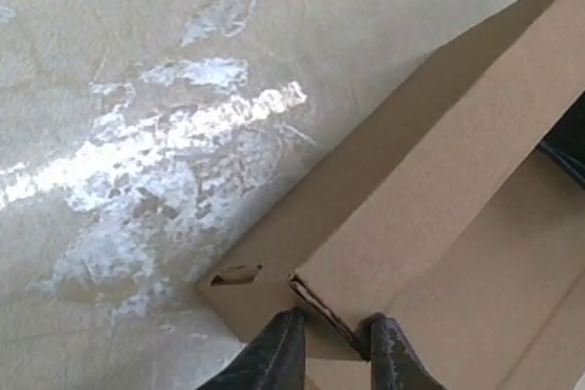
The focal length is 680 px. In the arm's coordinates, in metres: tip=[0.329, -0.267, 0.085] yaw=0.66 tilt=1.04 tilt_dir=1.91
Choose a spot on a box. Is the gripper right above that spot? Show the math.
Box: pixel (428, 221)
Where the gripper would land: (336, 328)
Gap right in the picture ~ 0.019 m
Gap up in the picture ~ 0.024 m
Picture right, in the arm's axes = (cos(yaw), sin(yaw)) = (cos(0.66), sin(0.66)) = (0.790, 0.613)
Picture up, in the arm's axes = (-sin(yaw), cos(yaw)) = (-0.613, 0.790)
Move = gap right * picture right + gap up * picture up = 0.019 * (0.790, 0.613) + 0.024 * (-0.613, 0.790) = (0.000, 0.031) m
Goal = tip + move = (0.329, -0.267) + (0.000, 0.031) = (0.329, -0.236) m
Distance to move = sqrt(0.000**2 + 0.031**2) = 0.031 m
Lined up (within 0.02 m)? 0.031 >= 0.02, so no
